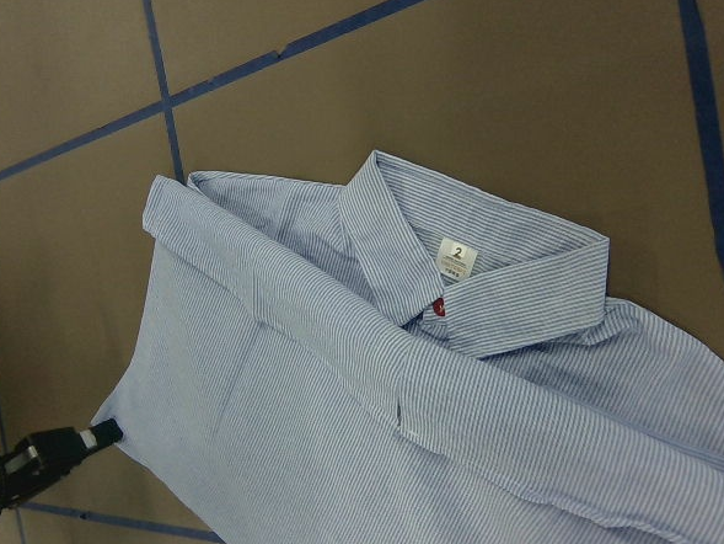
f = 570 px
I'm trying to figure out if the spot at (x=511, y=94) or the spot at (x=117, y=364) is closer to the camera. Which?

The spot at (x=511, y=94) is nearer.

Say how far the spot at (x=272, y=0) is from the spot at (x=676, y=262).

About 32.9 centimetres, straight-line.

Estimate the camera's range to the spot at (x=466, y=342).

Depth: 37.0 centimetres.

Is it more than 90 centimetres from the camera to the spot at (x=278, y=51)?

No.

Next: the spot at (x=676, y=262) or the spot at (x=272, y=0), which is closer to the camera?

The spot at (x=676, y=262), by the look of it.

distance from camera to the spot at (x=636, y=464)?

Estimated at 30.2 centimetres.

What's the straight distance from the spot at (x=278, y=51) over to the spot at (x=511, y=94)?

Somewhere around 18.3 centimetres.

